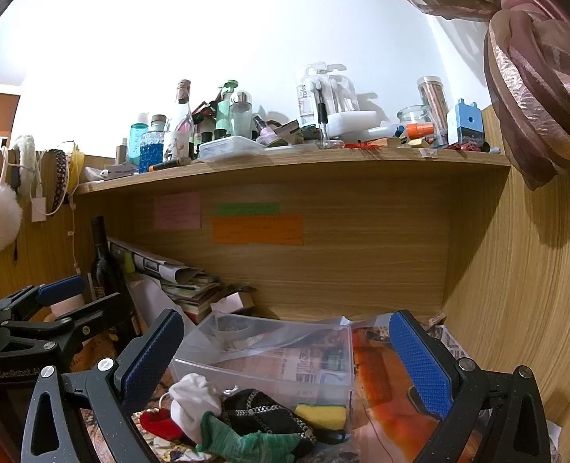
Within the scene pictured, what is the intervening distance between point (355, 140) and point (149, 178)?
29.7 centimetres

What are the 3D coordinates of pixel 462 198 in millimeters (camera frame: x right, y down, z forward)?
(330, -66, 365)

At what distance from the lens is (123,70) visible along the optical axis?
1.895 ft

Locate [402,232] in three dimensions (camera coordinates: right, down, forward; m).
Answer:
(0.238, -0.001, 0.454)

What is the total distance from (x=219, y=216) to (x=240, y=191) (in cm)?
7.5

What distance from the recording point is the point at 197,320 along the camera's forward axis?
458mm

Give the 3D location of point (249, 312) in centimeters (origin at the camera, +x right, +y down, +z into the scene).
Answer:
(-8.0, 18.1, 52.2)

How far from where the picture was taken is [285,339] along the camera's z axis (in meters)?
0.44

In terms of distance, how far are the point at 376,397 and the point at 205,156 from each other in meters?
0.41

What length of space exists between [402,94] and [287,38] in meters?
0.31

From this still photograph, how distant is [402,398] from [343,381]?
0.10 m

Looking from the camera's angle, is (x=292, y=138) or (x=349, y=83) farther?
(x=349, y=83)

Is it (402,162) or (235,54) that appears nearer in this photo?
(402,162)

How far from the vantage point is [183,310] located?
0.46 m

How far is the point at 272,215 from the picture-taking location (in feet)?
1.68

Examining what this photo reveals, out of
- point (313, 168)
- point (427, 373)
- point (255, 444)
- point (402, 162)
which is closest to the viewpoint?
point (427, 373)

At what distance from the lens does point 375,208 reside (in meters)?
0.46

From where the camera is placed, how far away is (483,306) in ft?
0.90

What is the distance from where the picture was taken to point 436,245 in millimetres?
438

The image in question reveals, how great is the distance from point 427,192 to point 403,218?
7.6 centimetres

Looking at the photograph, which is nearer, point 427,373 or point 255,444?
point 427,373

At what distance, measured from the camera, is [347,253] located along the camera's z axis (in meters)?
0.49

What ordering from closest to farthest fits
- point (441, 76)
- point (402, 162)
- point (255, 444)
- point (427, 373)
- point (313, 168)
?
point (427, 373) → point (255, 444) → point (402, 162) → point (313, 168) → point (441, 76)
